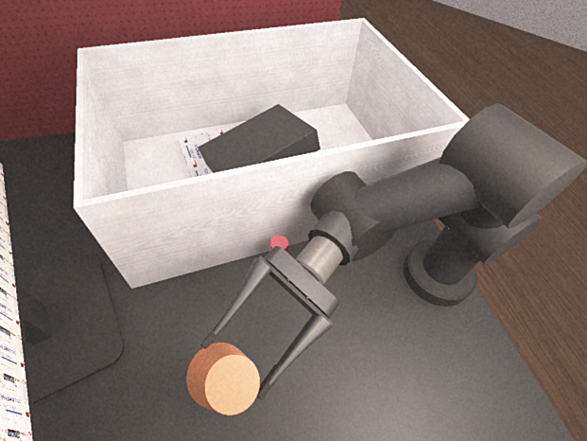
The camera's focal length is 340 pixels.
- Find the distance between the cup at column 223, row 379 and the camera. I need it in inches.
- about 13.6 in
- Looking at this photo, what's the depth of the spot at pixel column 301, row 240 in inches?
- about 26.2 in
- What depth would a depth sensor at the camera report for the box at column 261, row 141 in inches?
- about 26.7 in
